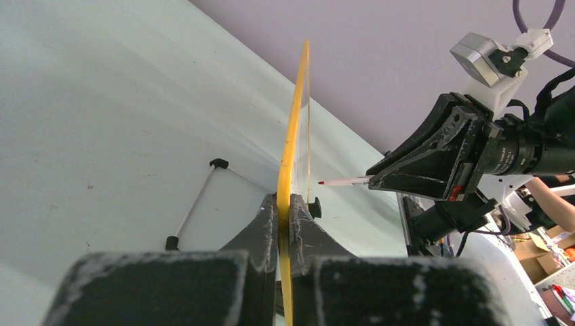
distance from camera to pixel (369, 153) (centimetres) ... 76.5
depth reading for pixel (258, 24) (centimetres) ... 74.2
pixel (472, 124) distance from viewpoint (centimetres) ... 26.5
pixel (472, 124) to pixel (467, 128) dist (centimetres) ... 0.6
